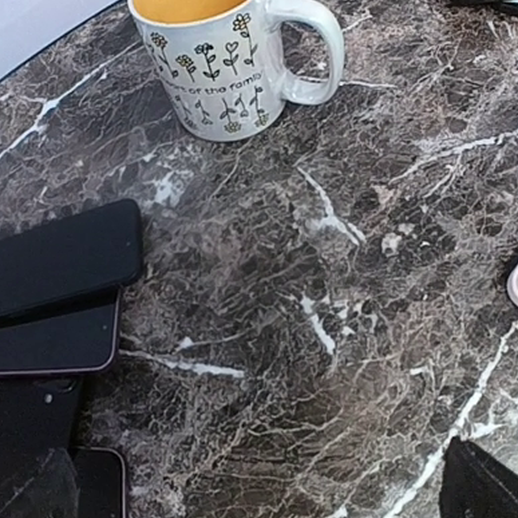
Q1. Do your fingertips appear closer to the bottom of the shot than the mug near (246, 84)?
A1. yes

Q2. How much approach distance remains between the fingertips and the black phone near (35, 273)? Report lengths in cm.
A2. about 19.8 cm

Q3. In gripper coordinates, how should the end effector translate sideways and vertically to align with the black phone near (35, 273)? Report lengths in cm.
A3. left by 15.3 cm / down by 5.9 cm

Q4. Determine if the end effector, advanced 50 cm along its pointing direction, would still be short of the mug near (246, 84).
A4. no

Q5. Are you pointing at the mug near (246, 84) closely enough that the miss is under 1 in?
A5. no

